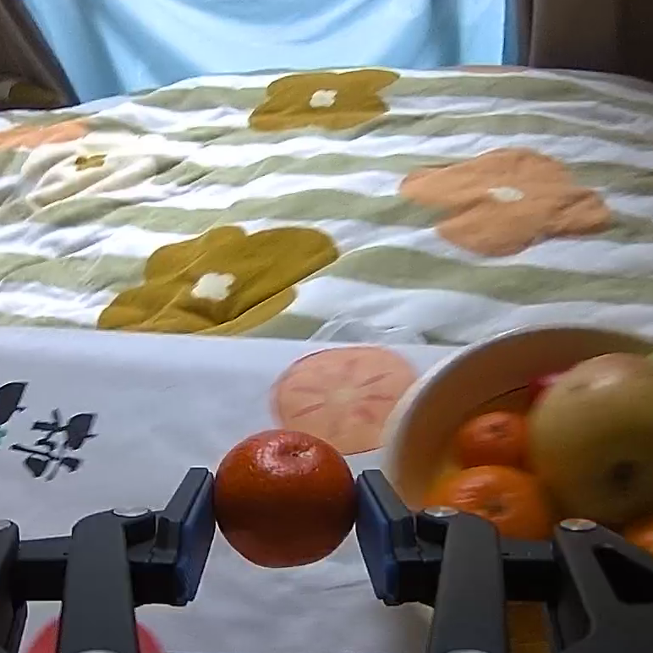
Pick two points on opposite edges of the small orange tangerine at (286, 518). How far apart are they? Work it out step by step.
True size ≈ 3.1 cm
Endpoints: (286, 430), (286, 567)
Size in the image = 567 - 430 = 137 px
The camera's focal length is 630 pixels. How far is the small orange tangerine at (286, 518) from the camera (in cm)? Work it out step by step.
Depth = focal length × true size / size in the image = 630 × 3.1 / 137 = 14.3 cm
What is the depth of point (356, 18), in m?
1.418
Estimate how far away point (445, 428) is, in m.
0.306
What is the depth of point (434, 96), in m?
1.067
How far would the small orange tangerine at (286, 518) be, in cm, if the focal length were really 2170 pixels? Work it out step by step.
Depth = focal length × true size / size in the image = 2170 × 3.1 / 137 = 49.1 cm
